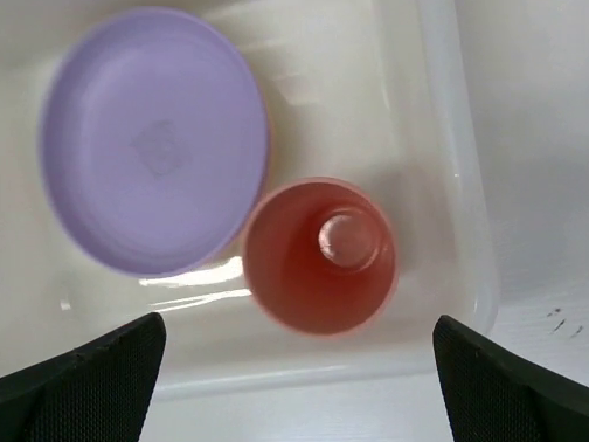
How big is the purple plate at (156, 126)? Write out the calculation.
Actual size ≈ 19.9 cm
Opposite edges: (106, 263), (203, 21)
Size in pixels = √((203 − 106)² + (263 − 21)²) = 261 px
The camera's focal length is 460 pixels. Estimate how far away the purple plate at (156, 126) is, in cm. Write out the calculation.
Depth = focal length × actual size / size in pixels = 460 × 19.9 / 261 = 35.1 cm
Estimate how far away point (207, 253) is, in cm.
35.2
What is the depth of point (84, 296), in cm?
41.9
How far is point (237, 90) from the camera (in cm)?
34.2
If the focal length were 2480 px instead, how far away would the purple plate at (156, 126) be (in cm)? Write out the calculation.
Depth = focal length × actual size / size in pixels = 2480 × 19.9 / 261 = 189.1 cm
